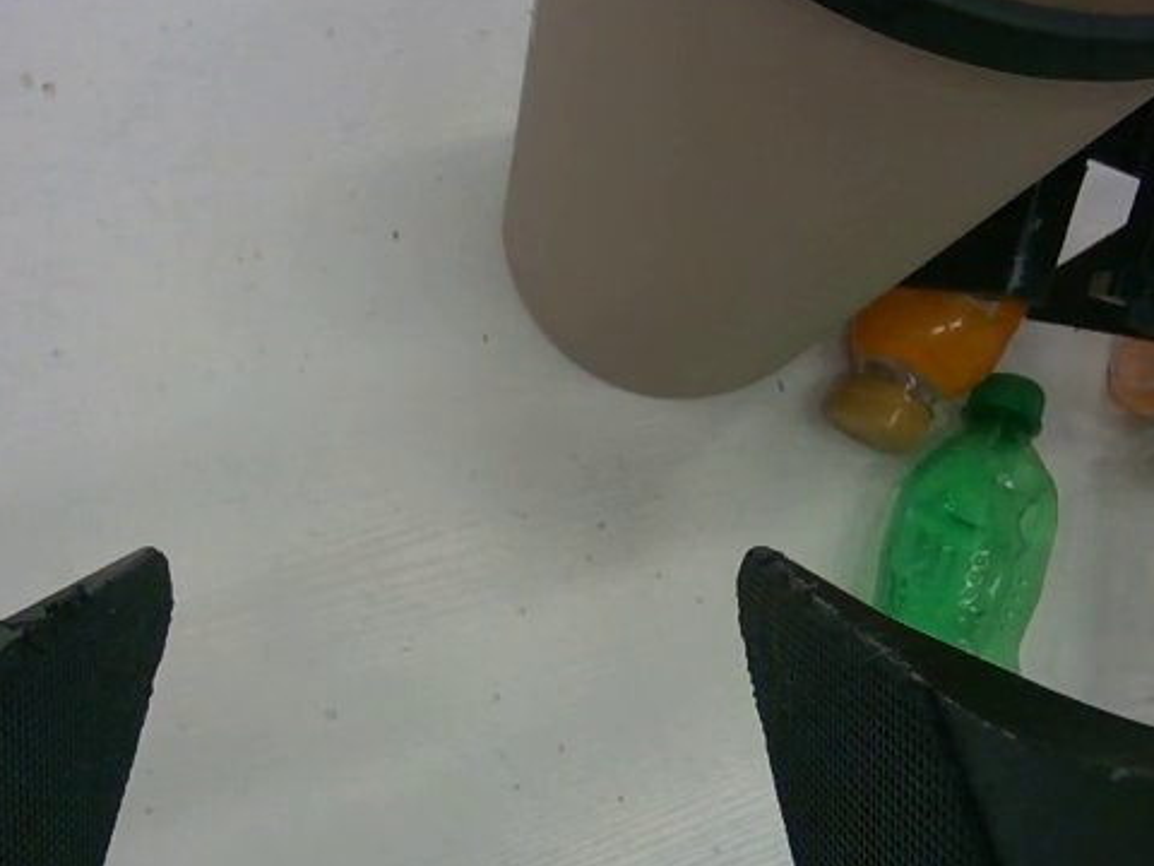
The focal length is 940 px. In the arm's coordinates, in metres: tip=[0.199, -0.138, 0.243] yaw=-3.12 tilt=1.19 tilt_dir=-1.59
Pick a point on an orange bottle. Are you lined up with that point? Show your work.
Orange bottle: pixel (921, 342)
Where the gripper would land if lowered vertically: (402, 721)
Error right in the image ≈ 0.208 m
Error up in the image ≈ 0.148 m
Image right, in the arm's axes = (cos(yaw), sin(yaw)) = (cos(-3.12), sin(-3.12)) = (-1.000, -0.022)
Image up, in the arm's axes = (-sin(yaw), cos(yaw)) = (0.022, -1.000)
Move = error right × image right + error up × image up = 0.208 × (-1.000, -0.022) + 0.148 × (0.022, -1.000) = (-0.205, -0.153) m
New position = tip + move = (0.199, -0.138) + (-0.205, -0.153) = (-0.006, -0.291) m
Length of the move = √((-0.205)² + (-0.153)²) = 0.256 m
Lined up (within 0.02 m)? 0.256 ≥ 0.02, so no
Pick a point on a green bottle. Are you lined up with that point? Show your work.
Green bottle: pixel (974, 520)
Where the gripper would land if lowered vertically: (402, 721)
Error right in the image ≈ 0.226 m
Error up in the image ≈ 0.076 m
Image right, in the arm's axes = (cos(yaw), sin(yaw)) = (cos(-3.12), sin(-3.12)) = (-1.000, -0.022)
Image up, in the arm's axes = (-sin(yaw), cos(yaw)) = (0.022, -1.000)
Move = error right × image right + error up × image up = 0.226 × (-1.000, -0.022) + 0.076 × (0.022, -1.000) = (-0.224, -0.081) m
New position = tip + move = (0.199, -0.138) + (-0.224, -0.081) = (-0.025, -0.219) m
Length of the move = √((-0.224)² + (-0.081)²) = 0.238 m
Lined up (within 0.02 m)? 0.238 ≥ 0.02, so no
